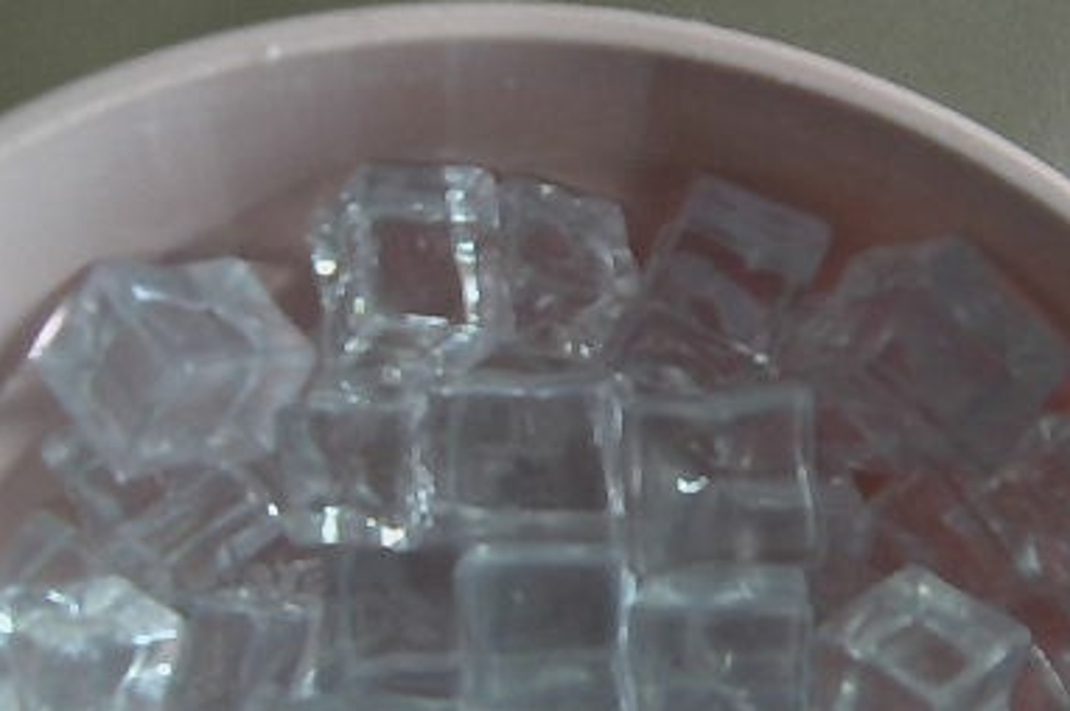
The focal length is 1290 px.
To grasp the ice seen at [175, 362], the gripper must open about 2.9 cm.
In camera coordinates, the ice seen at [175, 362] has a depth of 16.1 cm.
